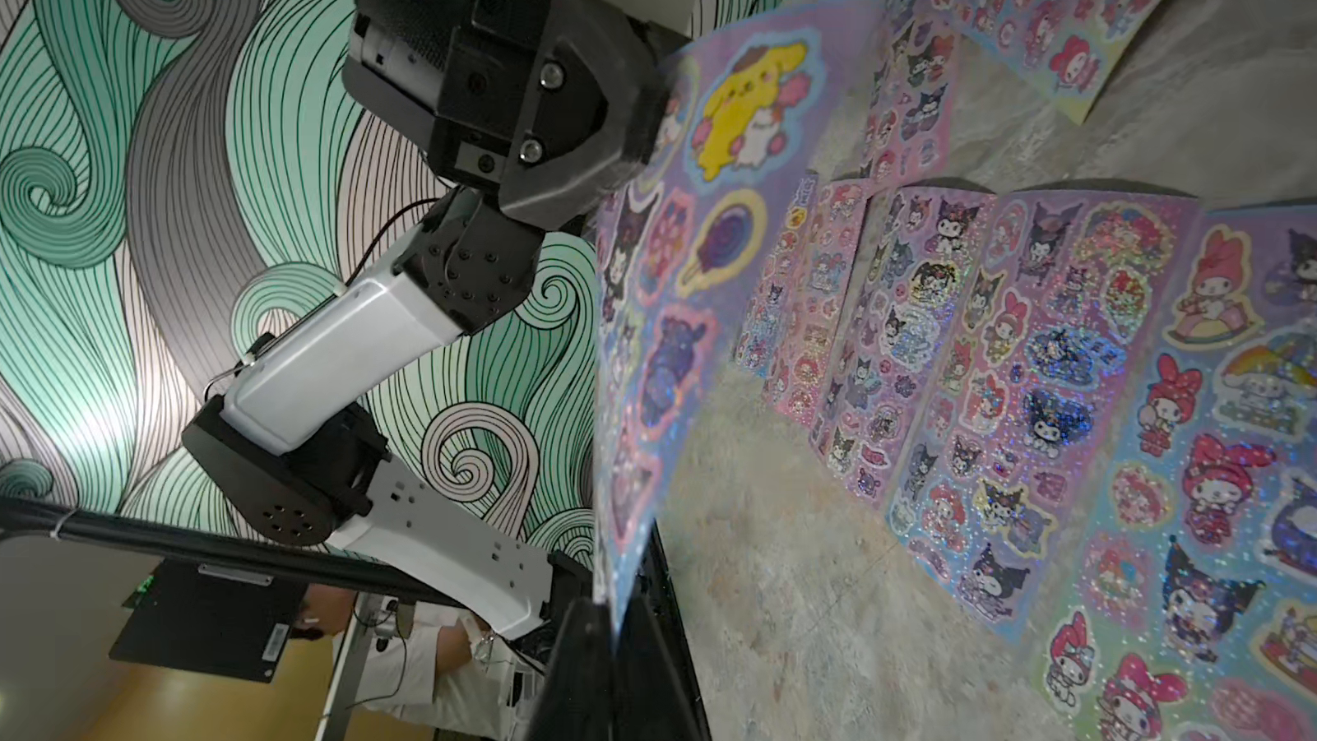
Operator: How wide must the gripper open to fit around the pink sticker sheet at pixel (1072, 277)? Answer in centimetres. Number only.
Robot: 7
